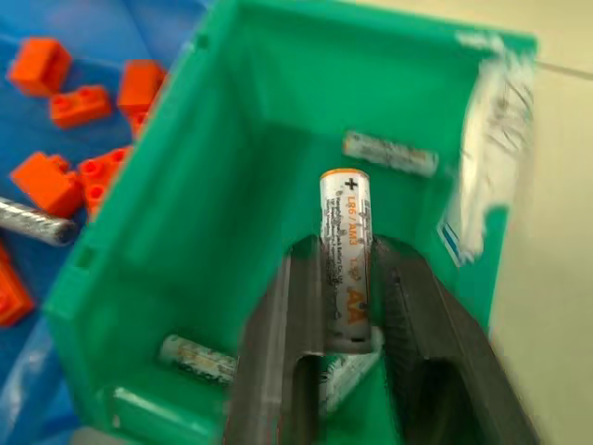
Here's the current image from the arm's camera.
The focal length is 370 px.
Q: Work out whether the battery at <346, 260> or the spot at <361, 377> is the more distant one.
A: The spot at <361, 377>.
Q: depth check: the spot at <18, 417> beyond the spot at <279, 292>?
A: Yes.
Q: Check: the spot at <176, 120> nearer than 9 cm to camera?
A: No.
